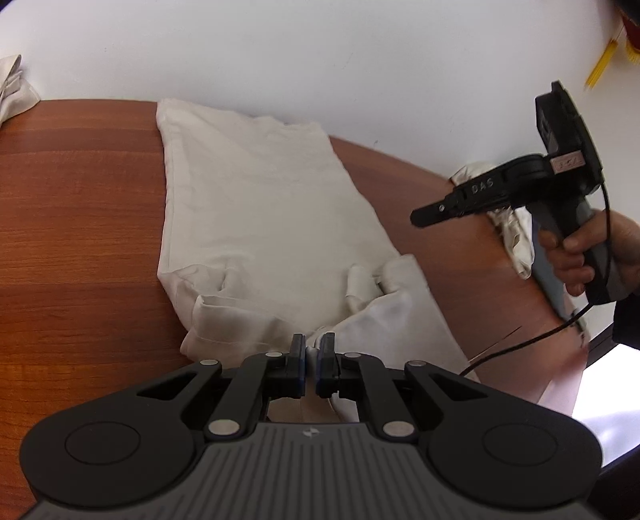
Query: How far are point [505, 306] and point [179, 111] from each other in mm? Roughly is fine.
Result: 621
Query: How much distance separates the camera from point [249, 337] in mm? Roughly is fine.
Result: 170
Query: What's the as-the-crow-flies distance from point [249, 337] to point [444, 229] in mm? Roughly is fine.
Result: 477
Query: Depth of point [92, 330] from the viewer in mm? Roughly is fine.
Result: 155
Query: Which of point [179, 111] and point [505, 306] is the camera farther from?
Result: point [505, 306]
Query: For this image, determine the depth of point [397, 421]. I need it in mm. Roughly is fine.
Result: 61
Query: how about point [354, 362], is it farther than 45 mm from the camera
Result: Yes.
Query: Report the depth value at point [444, 229]. I need it in mm. Roughly is fine.
Result: 532
